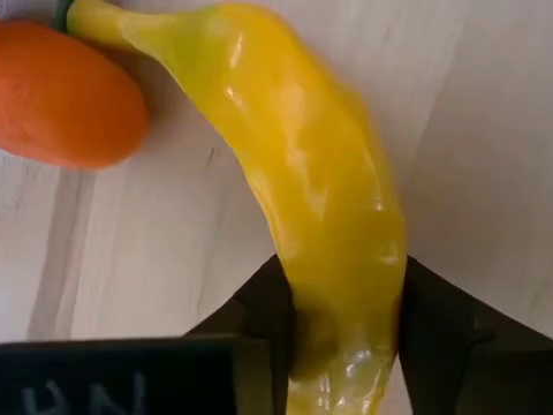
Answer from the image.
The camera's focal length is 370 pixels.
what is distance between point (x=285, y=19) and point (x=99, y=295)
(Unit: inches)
It comes to 4.3 inches.

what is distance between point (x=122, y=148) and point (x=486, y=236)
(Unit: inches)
It comes to 4.0 inches.

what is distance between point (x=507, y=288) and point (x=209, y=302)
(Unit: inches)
It comes to 3.6 inches.

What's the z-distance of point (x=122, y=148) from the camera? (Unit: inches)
Point (x=122, y=148) sits about 4.1 inches away.

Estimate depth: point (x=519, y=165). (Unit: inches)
Roughly 3.7 inches from the viewpoint.

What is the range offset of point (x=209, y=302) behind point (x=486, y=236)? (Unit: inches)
Point (x=209, y=302) is 1.1 inches farther back.

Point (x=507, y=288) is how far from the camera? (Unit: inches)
Point (x=507, y=288) sits about 3.9 inches away.

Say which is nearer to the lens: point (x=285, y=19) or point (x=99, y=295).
Point (x=285, y=19) is the nearer one.

